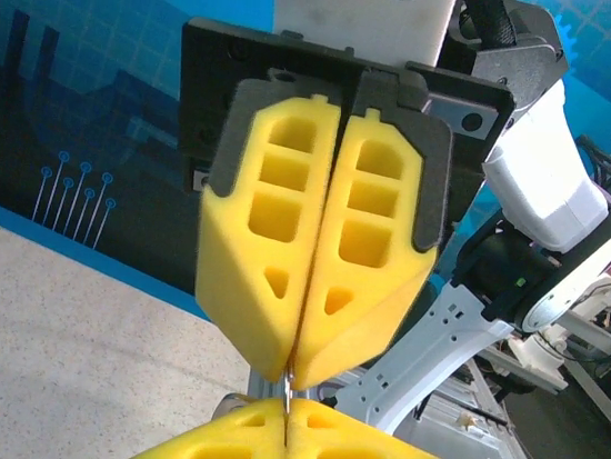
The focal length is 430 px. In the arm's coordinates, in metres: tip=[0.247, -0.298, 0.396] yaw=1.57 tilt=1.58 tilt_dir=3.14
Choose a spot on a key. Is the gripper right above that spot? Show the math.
Key: pixel (287, 395)
Spot straight below the gripper: (284, 423)
Gap right in the image ≈ -0.004 m
Gap up in the image ≈ -0.002 m
Image right, in the arm's axes = (cos(yaw), sin(yaw)) = (cos(1.57), sin(1.57)) = (0.001, 1.000)
Image up, in the arm's axes = (-sin(yaw), cos(yaw)) = (-1.000, 0.001)
Move = gap right × image right + gap up × image up = -0.004 × (0.001, 1.000) + (-0.002) × (-1.000, 0.001) = (0.002, -0.004) m
Goal = tip + move = (0.247, -0.298) + (0.002, -0.004) = (0.249, -0.302) m
Distance to move = √(0.002² + (-0.004)²) = 0.004 m
Lined up (within 0.02 m)? 0.004 < 0.02, so yes
